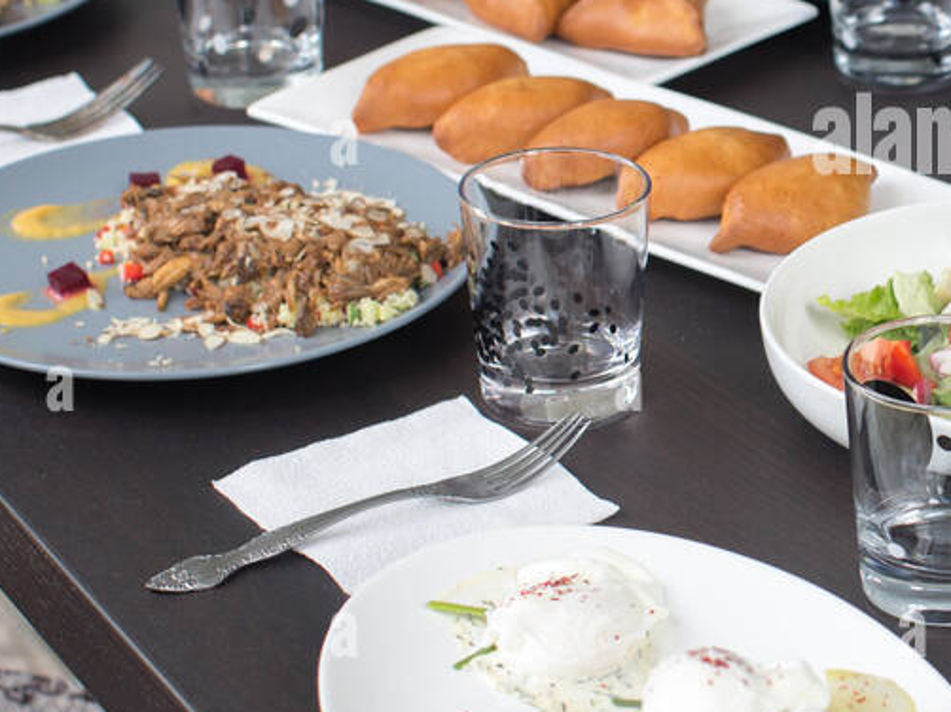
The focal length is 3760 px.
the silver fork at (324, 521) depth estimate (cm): 141
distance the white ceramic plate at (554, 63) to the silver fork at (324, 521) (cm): 44
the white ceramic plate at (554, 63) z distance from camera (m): 1.79
